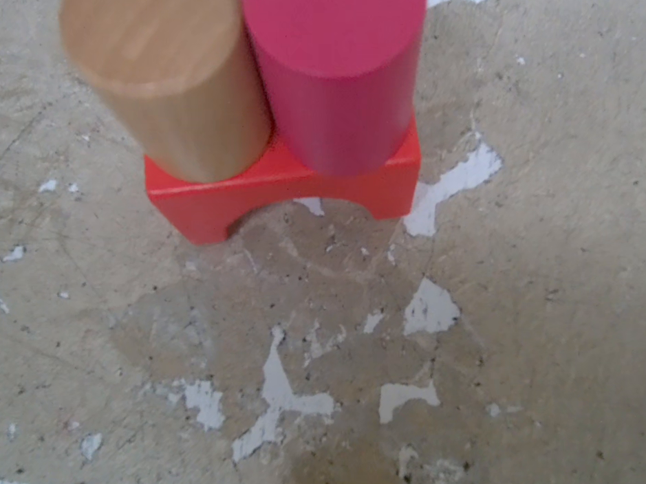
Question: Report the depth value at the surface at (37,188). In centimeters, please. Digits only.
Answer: 14.0

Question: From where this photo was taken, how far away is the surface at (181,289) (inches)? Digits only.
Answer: 5.0

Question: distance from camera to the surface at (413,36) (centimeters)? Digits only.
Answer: 7.5

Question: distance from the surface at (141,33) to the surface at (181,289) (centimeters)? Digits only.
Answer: 6.6

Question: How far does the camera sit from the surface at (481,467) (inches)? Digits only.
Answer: 4.3

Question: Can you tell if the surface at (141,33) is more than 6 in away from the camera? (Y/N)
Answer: N

